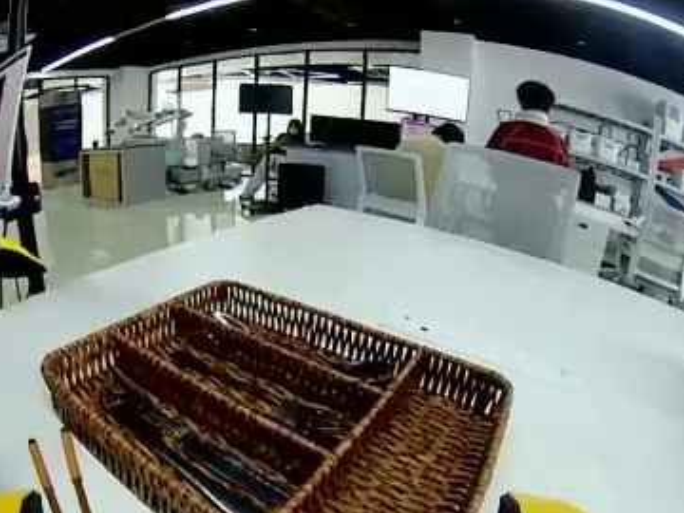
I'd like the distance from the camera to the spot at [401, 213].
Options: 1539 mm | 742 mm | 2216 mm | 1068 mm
2216 mm
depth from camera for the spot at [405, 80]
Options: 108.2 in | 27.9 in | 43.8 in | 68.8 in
108.2 in
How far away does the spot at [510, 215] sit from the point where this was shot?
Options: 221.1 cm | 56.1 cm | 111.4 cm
111.4 cm
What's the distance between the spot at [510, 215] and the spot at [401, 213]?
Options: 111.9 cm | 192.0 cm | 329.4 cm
111.9 cm
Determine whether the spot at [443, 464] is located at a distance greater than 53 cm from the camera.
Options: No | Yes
No
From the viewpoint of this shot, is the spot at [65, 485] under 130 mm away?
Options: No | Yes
No
